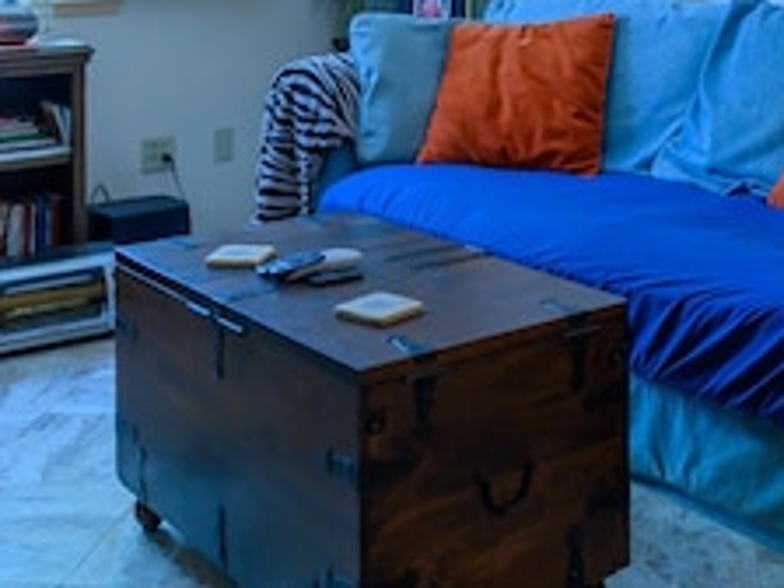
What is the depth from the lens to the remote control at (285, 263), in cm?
235.5
